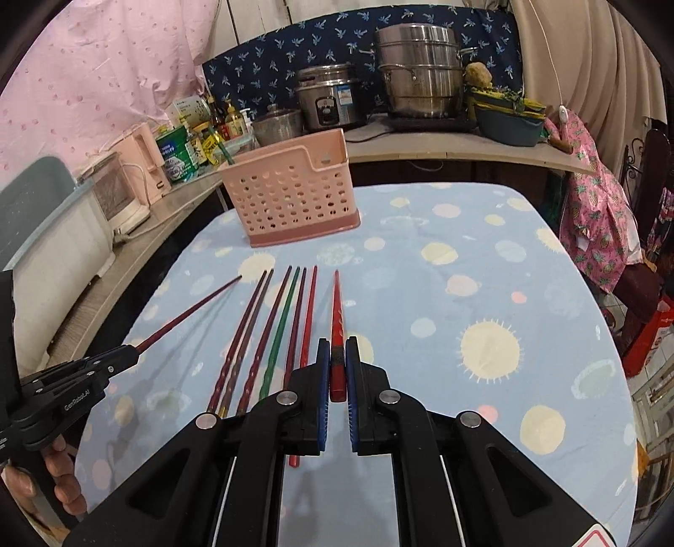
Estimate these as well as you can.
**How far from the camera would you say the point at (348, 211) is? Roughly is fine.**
about 381 millimetres

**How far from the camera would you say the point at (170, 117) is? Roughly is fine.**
about 788 millimetres

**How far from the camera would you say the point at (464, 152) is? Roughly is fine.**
about 509 millimetres

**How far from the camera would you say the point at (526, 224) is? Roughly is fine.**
about 324 millimetres

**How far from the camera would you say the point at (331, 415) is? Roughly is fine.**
about 200 millimetres

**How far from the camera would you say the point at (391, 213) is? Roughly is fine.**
about 407 millimetres

